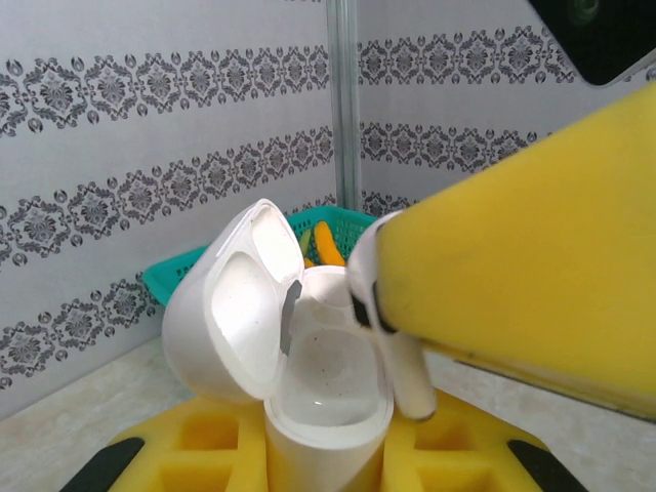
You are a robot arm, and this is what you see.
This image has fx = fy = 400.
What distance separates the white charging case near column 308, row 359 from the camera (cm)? 7.7
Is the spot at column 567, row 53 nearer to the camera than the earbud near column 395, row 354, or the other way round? earbud near column 395, row 354
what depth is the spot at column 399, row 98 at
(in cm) 68.2
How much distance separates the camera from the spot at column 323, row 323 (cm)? 8.5
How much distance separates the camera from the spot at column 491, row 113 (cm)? 59.0
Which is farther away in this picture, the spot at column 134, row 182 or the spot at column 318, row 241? spot at column 318, row 241
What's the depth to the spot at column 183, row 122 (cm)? 54.5
